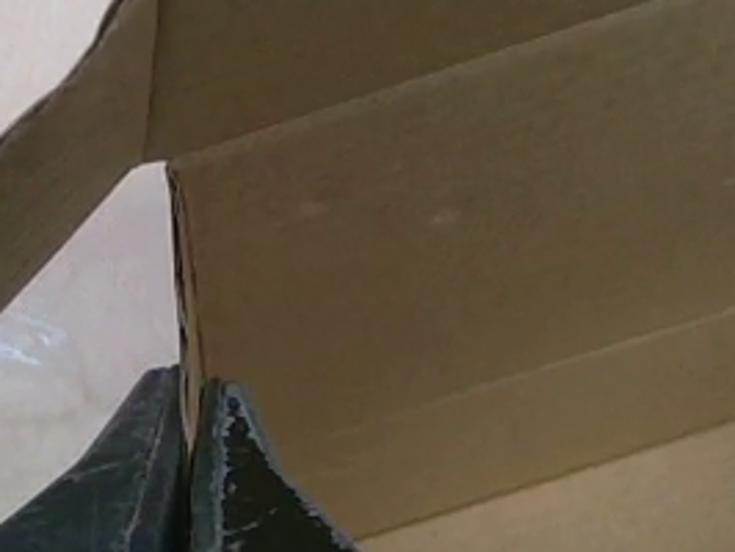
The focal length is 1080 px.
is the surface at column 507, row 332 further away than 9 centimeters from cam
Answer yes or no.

Yes.

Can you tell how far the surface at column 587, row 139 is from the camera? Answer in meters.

I'd estimate 0.16 meters.

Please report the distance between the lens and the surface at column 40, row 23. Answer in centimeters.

Close to 29 centimeters.

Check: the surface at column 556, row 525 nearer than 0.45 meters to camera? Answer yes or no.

Yes.

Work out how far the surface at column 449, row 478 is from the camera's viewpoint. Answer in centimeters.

It's roughly 23 centimeters from the lens.

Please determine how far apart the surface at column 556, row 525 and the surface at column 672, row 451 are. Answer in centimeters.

That's roughly 3 centimeters.

